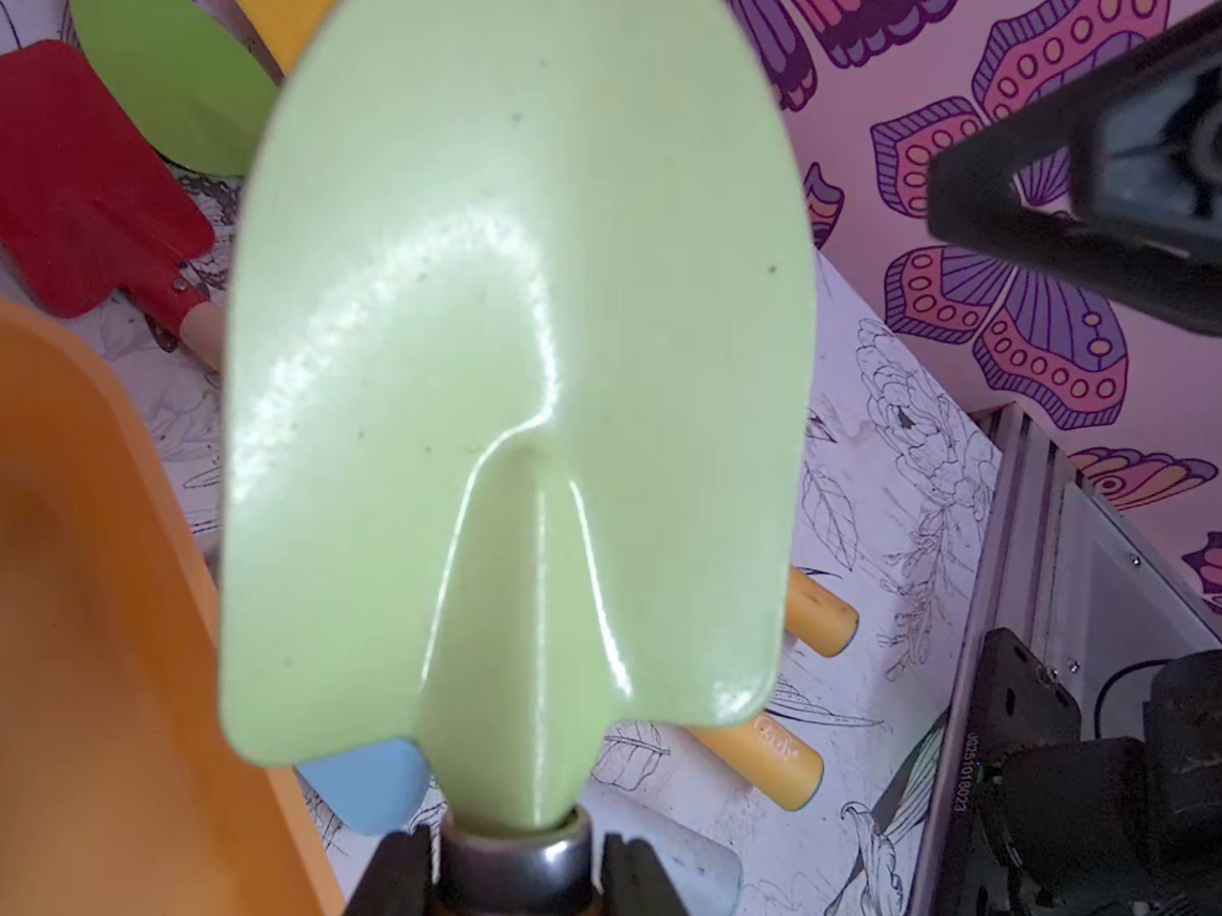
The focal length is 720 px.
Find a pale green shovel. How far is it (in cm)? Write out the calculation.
Pixel: (528, 277)
Endpoints: (231, 325), (810, 371)
Size in the image = √((810 - 231)² + (371 - 325)²) = 581 px
Real size ≈ 6.0 cm
Distance = focal length × real size / size in the image = 720 × 6.0 / 581 = 7.4 cm
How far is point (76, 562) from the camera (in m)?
0.21
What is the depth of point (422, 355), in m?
0.07
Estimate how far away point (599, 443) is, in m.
0.08
